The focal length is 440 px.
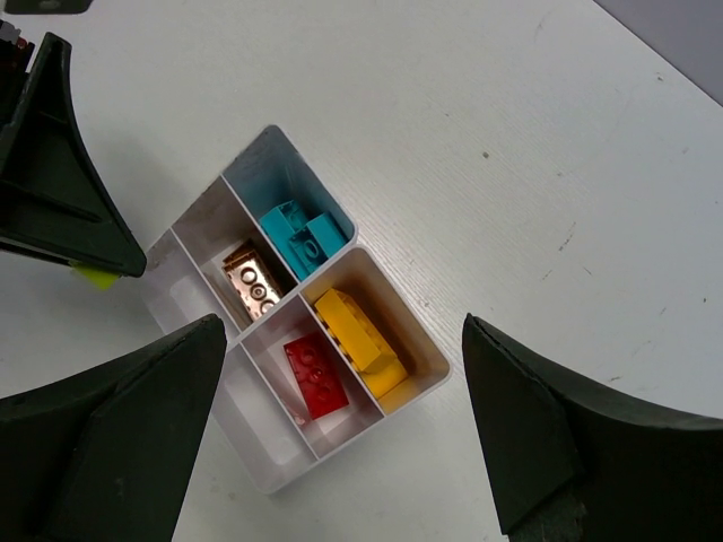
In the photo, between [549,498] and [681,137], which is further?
[681,137]

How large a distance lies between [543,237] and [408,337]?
189 millimetres

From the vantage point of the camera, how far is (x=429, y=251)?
40.6 cm

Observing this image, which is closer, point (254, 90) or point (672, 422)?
point (672, 422)

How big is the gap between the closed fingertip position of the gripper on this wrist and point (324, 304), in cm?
17.6

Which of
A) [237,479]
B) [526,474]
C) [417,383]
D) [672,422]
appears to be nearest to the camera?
[672,422]

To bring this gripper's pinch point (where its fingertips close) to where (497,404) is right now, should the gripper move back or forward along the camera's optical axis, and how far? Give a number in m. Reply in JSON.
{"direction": "back", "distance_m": 0.037}

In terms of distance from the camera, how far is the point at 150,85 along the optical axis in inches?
17.04

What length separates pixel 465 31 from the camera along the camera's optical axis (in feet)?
1.492

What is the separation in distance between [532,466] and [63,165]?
0.804ft

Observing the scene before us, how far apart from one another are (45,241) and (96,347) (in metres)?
0.199

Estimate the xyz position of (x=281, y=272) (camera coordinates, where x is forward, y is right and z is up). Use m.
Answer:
(0.376, -0.068, 0.004)

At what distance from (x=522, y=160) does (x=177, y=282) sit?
341 millimetres

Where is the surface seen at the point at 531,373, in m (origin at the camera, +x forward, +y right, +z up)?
(0.096, 0.037, -0.021)

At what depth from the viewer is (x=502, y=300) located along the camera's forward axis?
0.398 meters

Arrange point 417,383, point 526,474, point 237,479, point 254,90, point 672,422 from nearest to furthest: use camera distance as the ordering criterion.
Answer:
point 672,422 → point 526,474 → point 417,383 → point 237,479 → point 254,90

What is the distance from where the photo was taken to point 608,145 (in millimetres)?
433

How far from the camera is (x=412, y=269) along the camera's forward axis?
0.402m

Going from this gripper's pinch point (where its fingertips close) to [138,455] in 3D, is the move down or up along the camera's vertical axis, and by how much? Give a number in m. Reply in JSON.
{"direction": "down", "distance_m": 0.021}

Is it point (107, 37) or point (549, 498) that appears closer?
point (549, 498)

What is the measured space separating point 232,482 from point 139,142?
12.66 inches

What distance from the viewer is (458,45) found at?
0.451 metres

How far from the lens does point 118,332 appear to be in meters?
0.383

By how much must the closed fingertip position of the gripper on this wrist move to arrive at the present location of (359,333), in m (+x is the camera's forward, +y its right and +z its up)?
(0.158, 0.005, -0.022)

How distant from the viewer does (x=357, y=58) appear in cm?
44.5

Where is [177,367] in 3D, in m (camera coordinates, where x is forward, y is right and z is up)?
(0.112, -0.047, -0.023)

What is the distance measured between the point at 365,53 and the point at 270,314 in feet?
1.000
